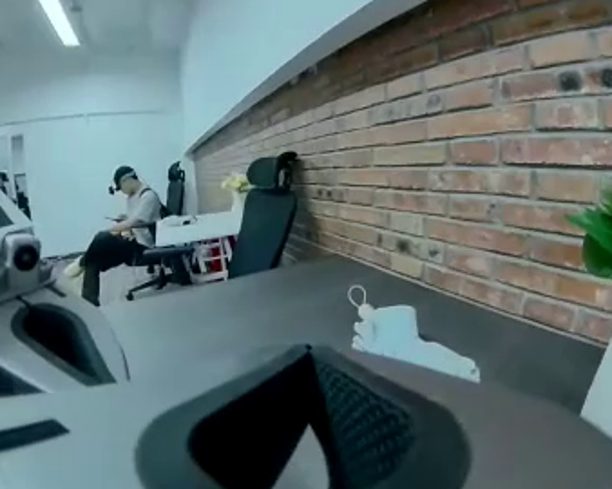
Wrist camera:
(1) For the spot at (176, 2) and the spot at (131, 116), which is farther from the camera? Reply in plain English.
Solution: The spot at (131, 116) sits farther back.
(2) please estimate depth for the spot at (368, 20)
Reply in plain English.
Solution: Its depth is about 0.54 meters.
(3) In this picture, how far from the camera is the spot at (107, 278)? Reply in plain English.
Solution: Somewhere near 2.74 meters.
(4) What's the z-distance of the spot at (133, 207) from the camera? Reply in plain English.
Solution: The spot at (133, 207) sits about 2.10 meters away.
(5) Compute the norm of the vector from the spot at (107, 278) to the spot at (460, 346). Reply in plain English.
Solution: About 3.41 meters, straight-line.
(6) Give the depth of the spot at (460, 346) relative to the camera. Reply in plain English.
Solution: Looks like 0.44 meters.
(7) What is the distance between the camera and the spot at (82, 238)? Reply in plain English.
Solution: 3.23 meters.
